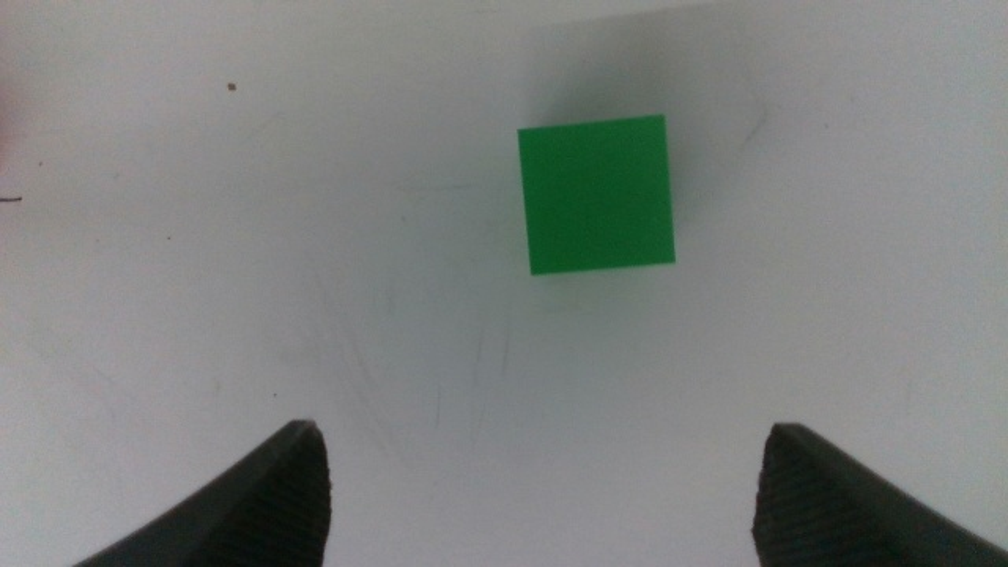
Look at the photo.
### How broad is the green cube?
a. 4.7 centimetres
b. 2.8 centimetres
a. 4.7 centimetres

### So how far away from us is the green cube in this picture?
a. 37.6 centimetres
b. 14.2 centimetres
c. 23.2 centimetres
c. 23.2 centimetres

